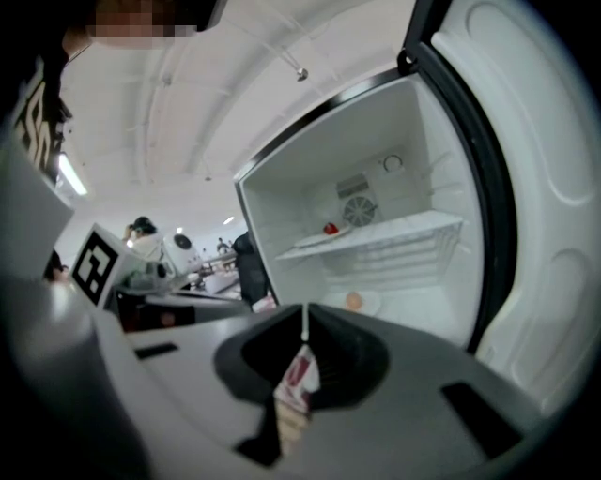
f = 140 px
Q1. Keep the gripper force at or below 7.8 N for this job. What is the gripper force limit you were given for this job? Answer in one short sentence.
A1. The gripper force limit is 7.8 N.

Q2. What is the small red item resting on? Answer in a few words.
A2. A white plate on the upper shelf

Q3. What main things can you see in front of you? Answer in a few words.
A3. An open fridge, shelf, plates, small food-like items, a wrapped packet

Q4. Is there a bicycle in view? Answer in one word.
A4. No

Q5. What is the depth value of the plate near 368,303? Give it in m. A rough figure will do.
A5. 0.4 metres

